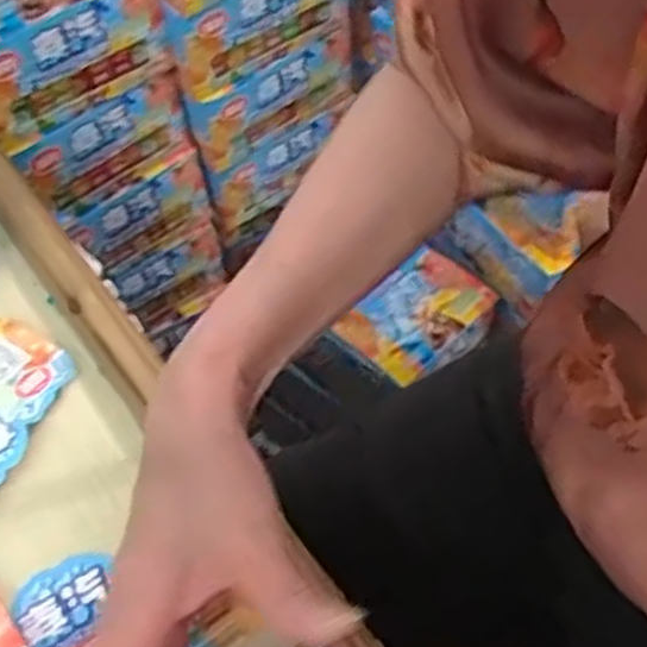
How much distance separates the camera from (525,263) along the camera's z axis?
81.7cm

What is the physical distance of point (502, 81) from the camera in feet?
1.12

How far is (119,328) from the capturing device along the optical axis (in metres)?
0.49

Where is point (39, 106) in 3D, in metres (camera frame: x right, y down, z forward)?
(-0.205, -0.157, 0.620)

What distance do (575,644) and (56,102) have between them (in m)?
0.49

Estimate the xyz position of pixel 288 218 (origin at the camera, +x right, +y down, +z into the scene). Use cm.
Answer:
(-1.5, -4.5, 37.6)

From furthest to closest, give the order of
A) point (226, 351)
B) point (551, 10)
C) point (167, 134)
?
point (167, 134)
point (226, 351)
point (551, 10)

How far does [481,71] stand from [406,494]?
29.2 centimetres

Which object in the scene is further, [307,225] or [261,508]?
[307,225]

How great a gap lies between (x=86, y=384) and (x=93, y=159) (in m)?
0.27

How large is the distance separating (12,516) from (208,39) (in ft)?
1.27

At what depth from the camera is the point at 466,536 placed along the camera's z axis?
0.53 meters

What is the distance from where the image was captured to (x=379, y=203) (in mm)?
382

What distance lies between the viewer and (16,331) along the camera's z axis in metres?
0.48

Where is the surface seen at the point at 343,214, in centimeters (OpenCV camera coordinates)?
(0.8, -4.7, 37.4)

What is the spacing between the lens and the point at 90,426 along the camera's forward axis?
0.46 meters

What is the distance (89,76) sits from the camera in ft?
2.07

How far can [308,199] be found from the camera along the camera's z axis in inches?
14.82

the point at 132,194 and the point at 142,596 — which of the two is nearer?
the point at 142,596

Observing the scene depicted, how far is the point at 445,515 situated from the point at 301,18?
40.1 cm

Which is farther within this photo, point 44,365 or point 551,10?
point 44,365

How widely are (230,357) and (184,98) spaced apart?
40.8 centimetres

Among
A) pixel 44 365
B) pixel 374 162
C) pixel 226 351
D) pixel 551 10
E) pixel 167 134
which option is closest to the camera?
pixel 551 10
